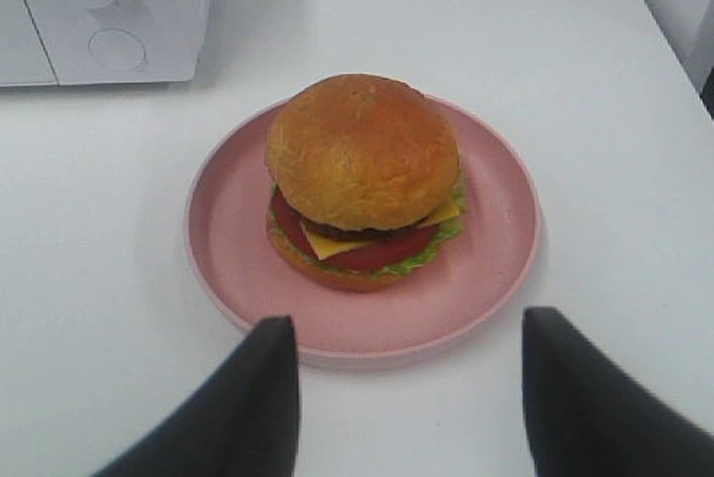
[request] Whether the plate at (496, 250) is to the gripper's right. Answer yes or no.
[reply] yes
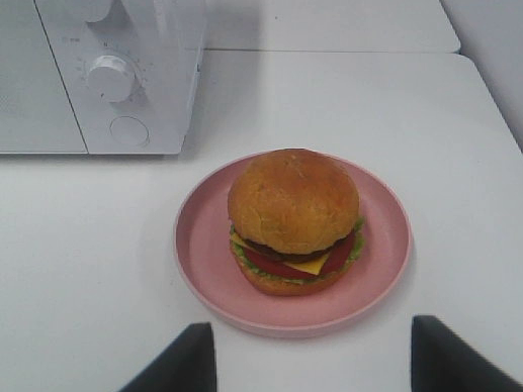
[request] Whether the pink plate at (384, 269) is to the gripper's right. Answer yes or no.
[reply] yes
